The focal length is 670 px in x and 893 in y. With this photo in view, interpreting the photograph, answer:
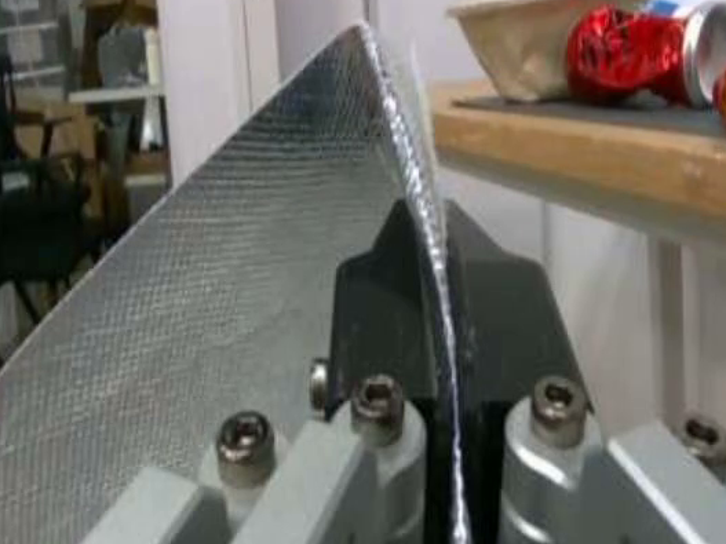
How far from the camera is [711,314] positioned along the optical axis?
117.9cm

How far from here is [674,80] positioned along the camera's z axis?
42.8 cm

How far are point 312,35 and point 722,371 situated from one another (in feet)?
2.951

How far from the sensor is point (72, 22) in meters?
4.554

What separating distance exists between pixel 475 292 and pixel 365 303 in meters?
0.019

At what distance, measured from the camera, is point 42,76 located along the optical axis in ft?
12.735

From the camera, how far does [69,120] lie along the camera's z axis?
2.851 metres

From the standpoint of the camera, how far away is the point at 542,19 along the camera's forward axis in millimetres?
531

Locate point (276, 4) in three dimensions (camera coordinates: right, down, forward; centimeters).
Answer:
(-17.1, -39.7, 131.1)

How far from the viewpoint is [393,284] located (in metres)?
0.115

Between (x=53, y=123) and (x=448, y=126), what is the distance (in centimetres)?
267.4

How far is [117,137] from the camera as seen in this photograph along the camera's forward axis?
401.8cm

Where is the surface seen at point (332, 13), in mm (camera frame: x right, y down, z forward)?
(-61, -399, 1356)

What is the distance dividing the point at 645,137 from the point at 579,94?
0.568 feet

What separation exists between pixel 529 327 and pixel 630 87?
0.392m

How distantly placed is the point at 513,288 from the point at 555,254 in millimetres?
1558

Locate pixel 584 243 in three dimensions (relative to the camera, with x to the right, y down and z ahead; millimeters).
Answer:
(502, -49, 1507)

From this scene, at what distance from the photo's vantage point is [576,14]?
53.1 centimetres
